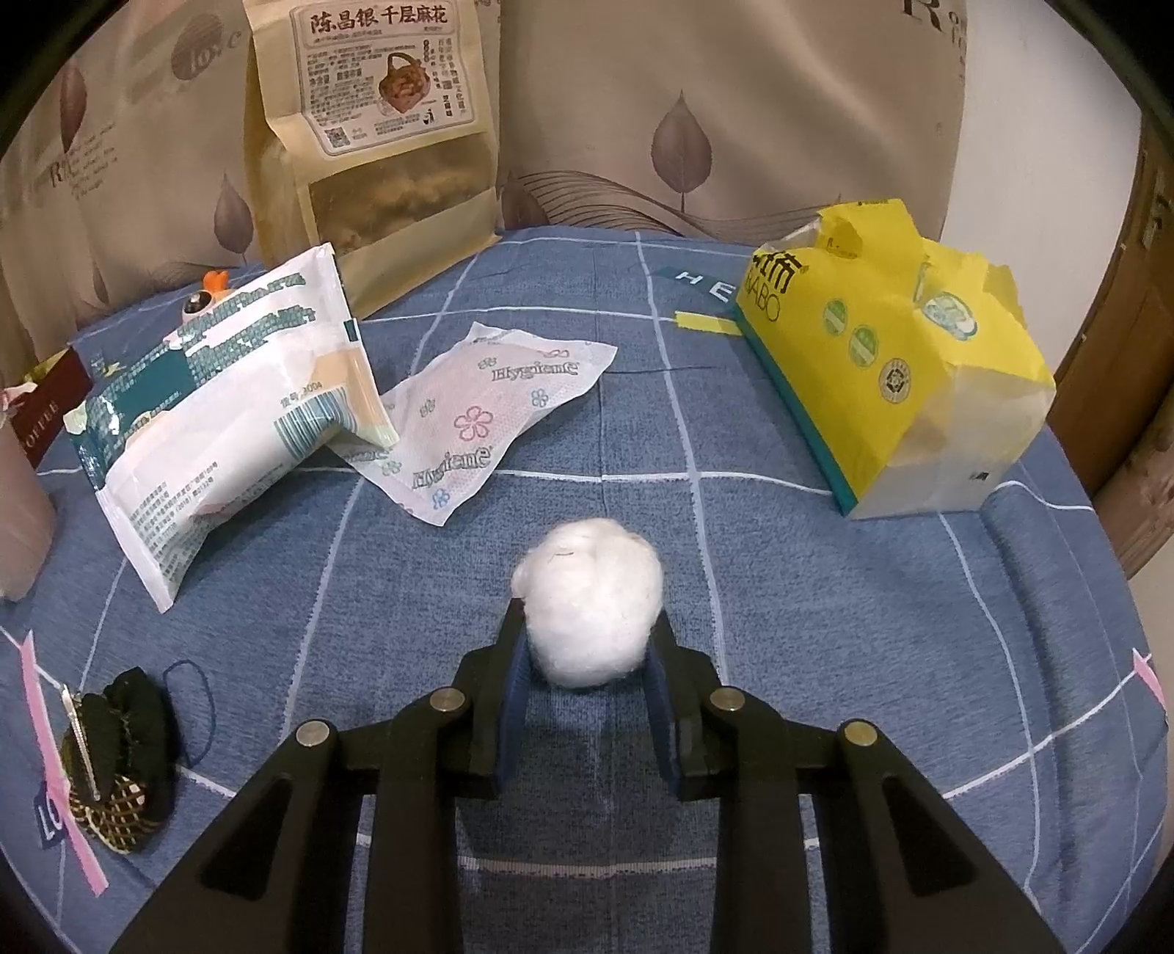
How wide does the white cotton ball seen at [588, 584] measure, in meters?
0.034 meters
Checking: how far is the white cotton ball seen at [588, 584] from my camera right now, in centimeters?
10.1 centimeters
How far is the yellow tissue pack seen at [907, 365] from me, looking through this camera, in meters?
0.116 meters
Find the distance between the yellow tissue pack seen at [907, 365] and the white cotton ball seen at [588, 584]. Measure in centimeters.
12.3 centimeters
